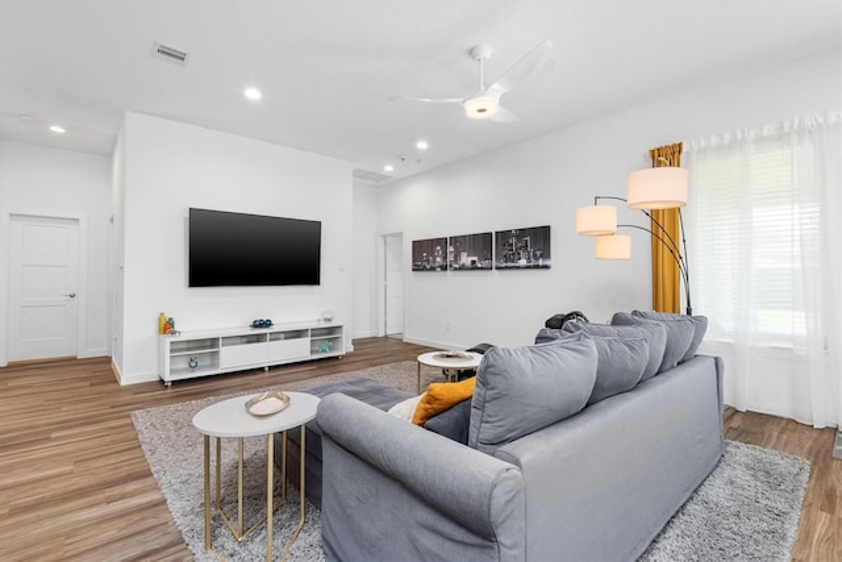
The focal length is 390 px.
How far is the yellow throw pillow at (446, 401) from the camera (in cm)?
139.5
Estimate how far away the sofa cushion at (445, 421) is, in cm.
136.5
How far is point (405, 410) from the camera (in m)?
1.62
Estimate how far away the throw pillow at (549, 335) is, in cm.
196.4
